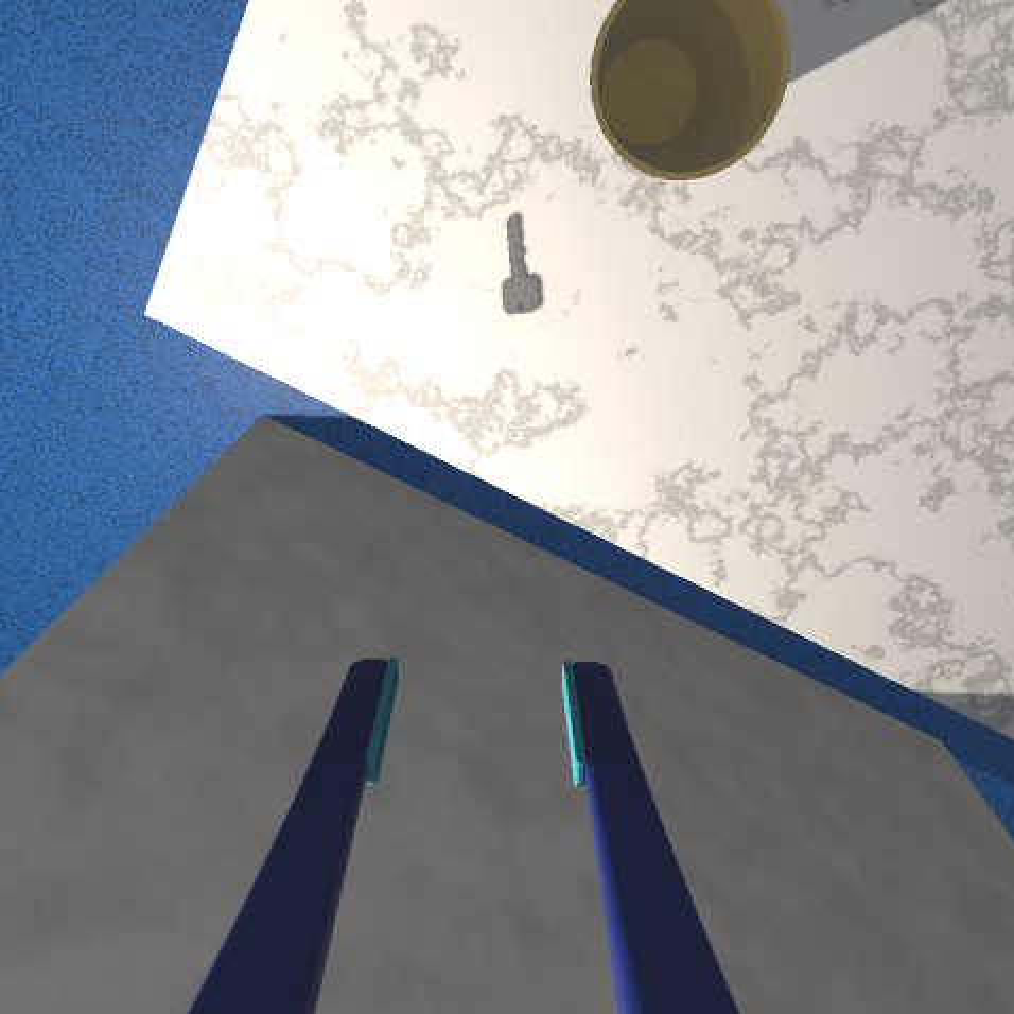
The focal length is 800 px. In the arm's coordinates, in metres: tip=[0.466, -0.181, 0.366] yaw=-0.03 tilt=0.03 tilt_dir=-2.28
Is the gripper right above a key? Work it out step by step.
Key: pixel (518, 283)
Spot straight below the gripper: (506, 316)
Offset right in the picture ≈ 0.007 m
Offset up in the picture ≈ 0.019 m
Picture right, in the arm's axes = (cos(yaw), sin(yaw)) = (cos(-0.03), sin(-0.03)) = (1.000, -0.030)
Picture up, in the arm's axes = (-sin(yaw), cos(yaw)) = (0.030, 1.000)
Move = offset right · picture right + offset up · picture up = 0.007 · (1.000, -0.030) + 0.019 · (0.030, 1.000) = (0.008, 0.019) m
New position = tip + move = (0.466, -0.181) + (0.008, 0.019) = (0.474, -0.162) m
Length of the move = √(0.008² + 0.019²) = 0.021 m
Lined up (within 0.02 m)? 0.021 ≥ 0.02, so no
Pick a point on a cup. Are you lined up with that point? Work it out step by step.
Cup: pixel (688, 81)
Spot straight below the gripper: (506, 316)
Offset right in the picture ≈ 0.090 m
Offset up in the picture ≈ 0.120 m
Picture right, in the arm's axes = (cos(yaw), sin(yaw)) = (cos(-0.03), sin(-0.03)) = (1.000, -0.030)
Picture up, in the arm's axes = (-sin(yaw), cos(yaw)) = (0.030, 1.000)
Move = offset right · picture right + offset up · picture up = 0.090 · (1.000, -0.030) + 0.120 · (0.030, 1.000) = (0.094, 0.117) m
New position = tip + move = (0.466, -0.181) + (0.094, 0.117) = (0.560, -0.064) m
Length of the move = √(0.094² + 0.117²) = 0.150 m
Lined up (within 0.02 m)? 0.150 ≥ 0.02, so no
